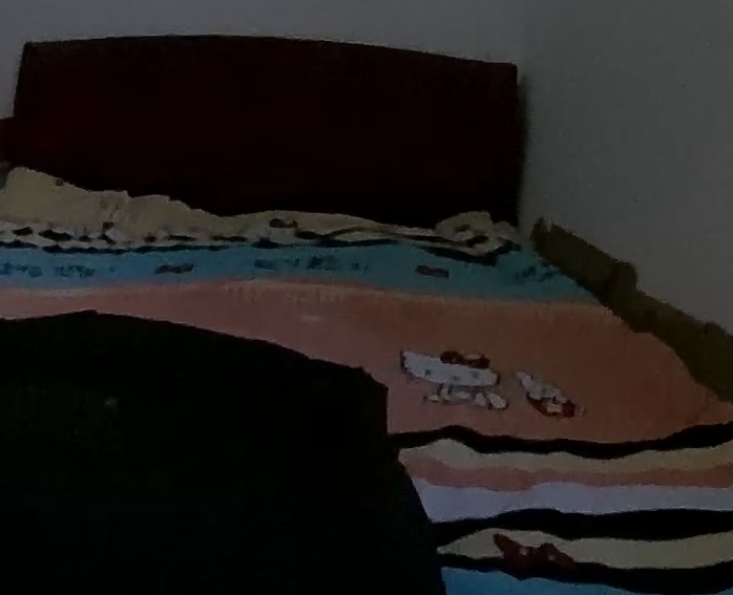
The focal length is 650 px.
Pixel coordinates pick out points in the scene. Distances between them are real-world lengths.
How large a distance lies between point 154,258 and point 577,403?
36.44 inches

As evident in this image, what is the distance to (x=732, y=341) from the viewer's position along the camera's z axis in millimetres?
951

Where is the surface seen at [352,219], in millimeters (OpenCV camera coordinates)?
(-33, -208, 1731)

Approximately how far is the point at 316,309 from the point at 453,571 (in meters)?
0.736

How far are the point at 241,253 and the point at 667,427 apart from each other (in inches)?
38.39

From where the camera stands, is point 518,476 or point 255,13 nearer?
point 518,476

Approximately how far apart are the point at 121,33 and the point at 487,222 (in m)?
1.199

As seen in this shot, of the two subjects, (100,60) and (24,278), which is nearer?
(24,278)

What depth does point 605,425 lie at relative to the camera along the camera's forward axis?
806mm

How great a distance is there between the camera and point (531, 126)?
1.868m

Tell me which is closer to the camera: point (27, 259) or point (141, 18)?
point (27, 259)

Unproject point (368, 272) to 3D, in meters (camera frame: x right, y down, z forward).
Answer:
(0.004, -0.054, 1.399)

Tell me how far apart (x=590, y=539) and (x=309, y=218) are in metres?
1.313

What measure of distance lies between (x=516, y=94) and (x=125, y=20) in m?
1.164

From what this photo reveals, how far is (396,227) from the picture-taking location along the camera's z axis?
170.9 centimetres

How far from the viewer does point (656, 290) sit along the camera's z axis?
120.9 centimetres

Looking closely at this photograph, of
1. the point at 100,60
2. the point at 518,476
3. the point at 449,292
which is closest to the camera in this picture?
the point at 518,476

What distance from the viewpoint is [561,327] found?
1159 millimetres

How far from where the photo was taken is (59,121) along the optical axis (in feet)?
5.641

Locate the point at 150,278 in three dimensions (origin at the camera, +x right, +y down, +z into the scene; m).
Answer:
(-0.415, -0.046, 1.222)

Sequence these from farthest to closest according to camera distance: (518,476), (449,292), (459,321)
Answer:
1. (449,292)
2. (459,321)
3. (518,476)

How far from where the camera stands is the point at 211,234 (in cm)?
156.6

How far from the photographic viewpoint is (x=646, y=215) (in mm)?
1261
